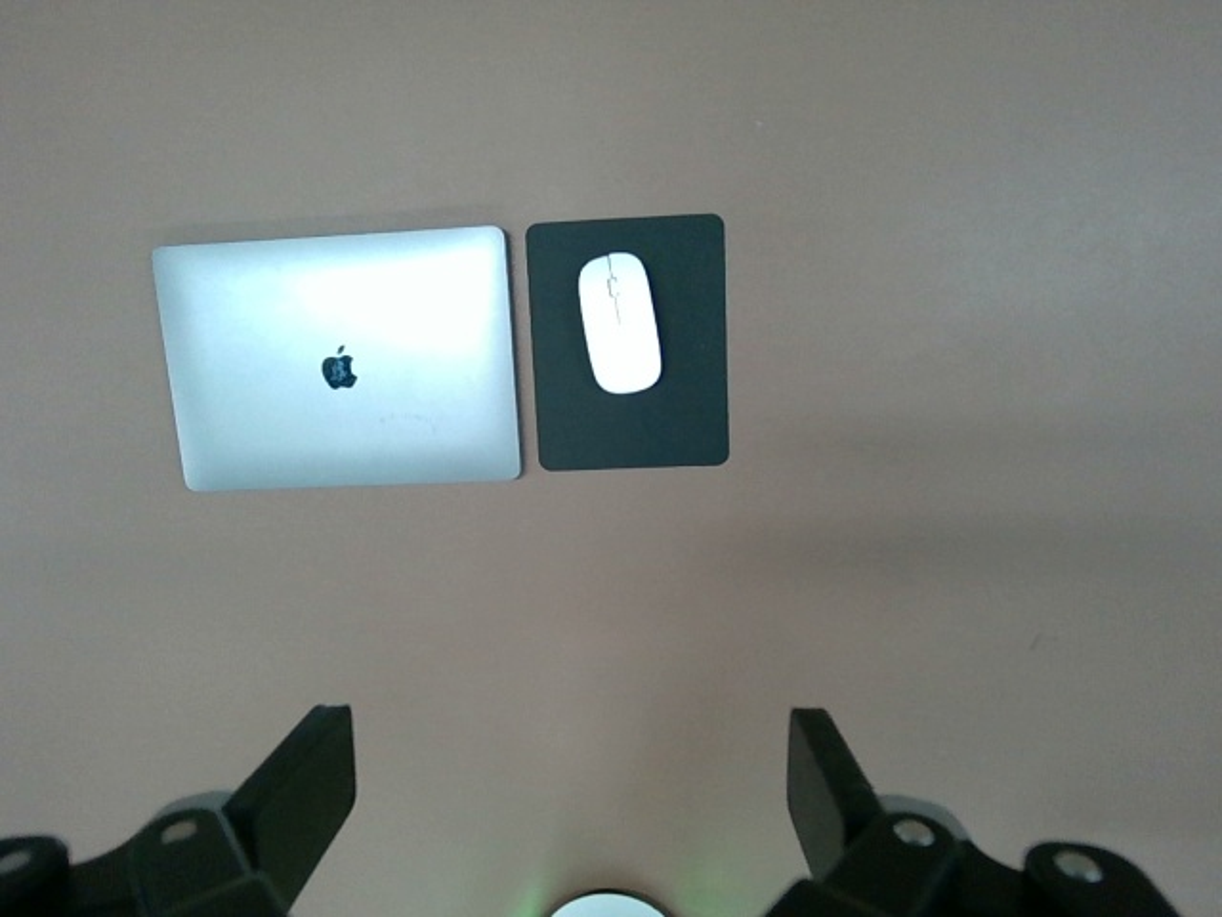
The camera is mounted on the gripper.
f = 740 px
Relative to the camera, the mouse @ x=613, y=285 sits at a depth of twenty-three inches.
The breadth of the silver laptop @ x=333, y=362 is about eight inches.
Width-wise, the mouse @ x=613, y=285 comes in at two inches.
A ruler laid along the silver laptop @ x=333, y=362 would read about twelve inches.
